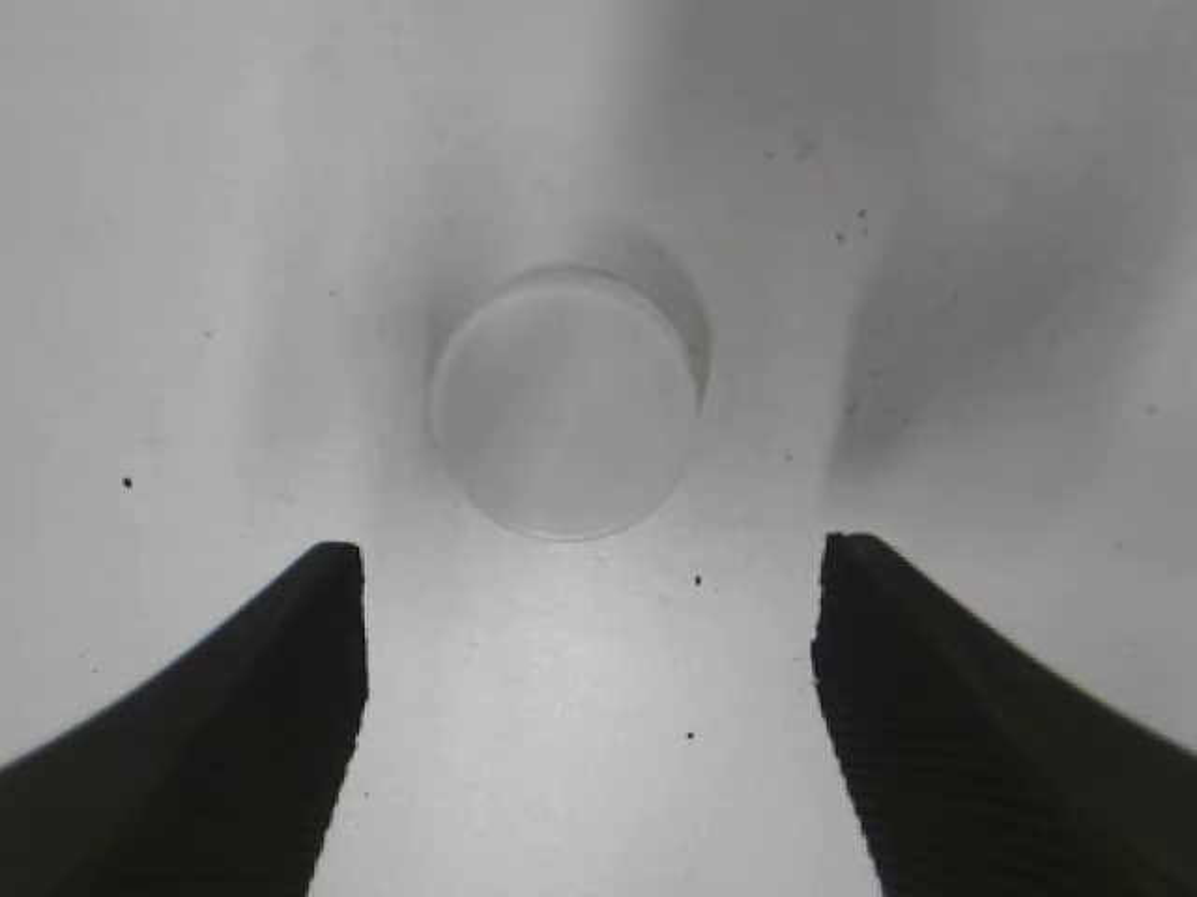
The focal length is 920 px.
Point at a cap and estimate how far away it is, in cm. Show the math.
Location: (567, 402)
Endpoints: (474, 315), (660, 501)
Apparent span = √((660 - 474)² + (501 - 315)²) = 263 px
Actual span ≈ 4.0 cm
Depth = focal length · actual span / apparent span = 920 · 4.0 / 263 = 14.0 cm
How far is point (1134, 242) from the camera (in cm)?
12.5
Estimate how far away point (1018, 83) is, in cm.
12.1
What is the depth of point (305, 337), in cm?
14.2
